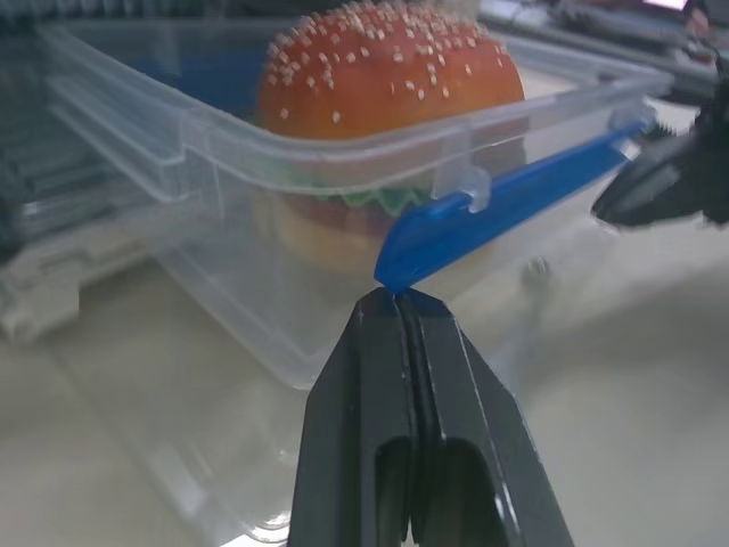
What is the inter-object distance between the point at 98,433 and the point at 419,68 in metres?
0.156

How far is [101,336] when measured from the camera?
0.169m

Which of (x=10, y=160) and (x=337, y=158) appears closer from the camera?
(x=337, y=158)

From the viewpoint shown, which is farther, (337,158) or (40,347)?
(40,347)

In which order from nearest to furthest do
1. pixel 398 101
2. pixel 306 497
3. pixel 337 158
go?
pixel 306 497 < pixel 337 158 < pixel 398 101

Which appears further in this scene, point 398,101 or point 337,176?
point 398,101

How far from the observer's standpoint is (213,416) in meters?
0.154

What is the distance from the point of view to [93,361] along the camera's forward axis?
6.36 inches

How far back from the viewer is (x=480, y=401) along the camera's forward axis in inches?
2.48

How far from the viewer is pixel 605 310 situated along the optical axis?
22.4 cm

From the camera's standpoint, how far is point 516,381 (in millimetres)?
185

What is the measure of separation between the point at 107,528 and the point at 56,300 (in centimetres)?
8.6

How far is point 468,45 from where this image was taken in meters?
0.152

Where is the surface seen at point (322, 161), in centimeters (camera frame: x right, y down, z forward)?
(-0.8, -2.3, 8.9)

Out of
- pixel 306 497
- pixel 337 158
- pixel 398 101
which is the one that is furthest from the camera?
pixel 398 101

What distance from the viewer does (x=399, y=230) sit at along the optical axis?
0.097 meters

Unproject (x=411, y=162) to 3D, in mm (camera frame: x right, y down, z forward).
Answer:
(10, -25, 98)

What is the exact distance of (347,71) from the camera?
0.462 ft

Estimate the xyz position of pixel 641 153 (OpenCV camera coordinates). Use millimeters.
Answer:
(120, -53, 192)

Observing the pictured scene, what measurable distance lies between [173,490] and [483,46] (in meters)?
0.177

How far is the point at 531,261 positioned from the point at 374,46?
0.493ft

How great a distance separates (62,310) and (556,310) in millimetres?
215

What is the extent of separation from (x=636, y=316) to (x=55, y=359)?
0.258m
